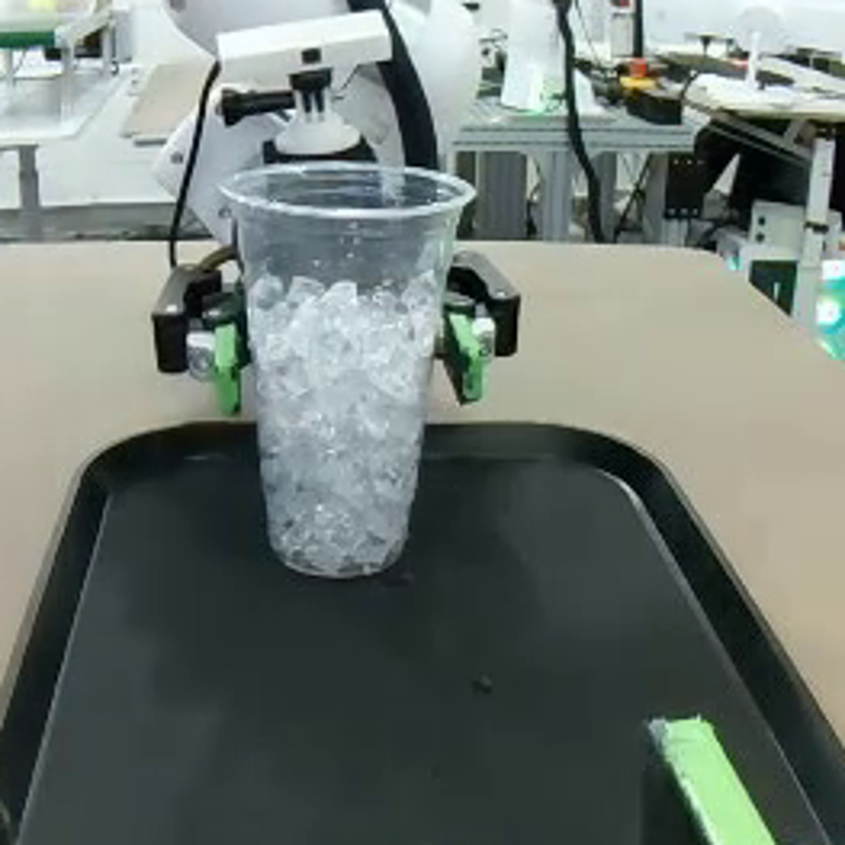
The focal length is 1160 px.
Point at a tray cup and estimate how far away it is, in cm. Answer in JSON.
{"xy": [345, 249], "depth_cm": 38.7}
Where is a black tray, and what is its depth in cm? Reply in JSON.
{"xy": [332, 814], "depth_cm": 33.6}
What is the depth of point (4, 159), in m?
3.470
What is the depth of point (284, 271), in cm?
39.7
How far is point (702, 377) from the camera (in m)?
0.644
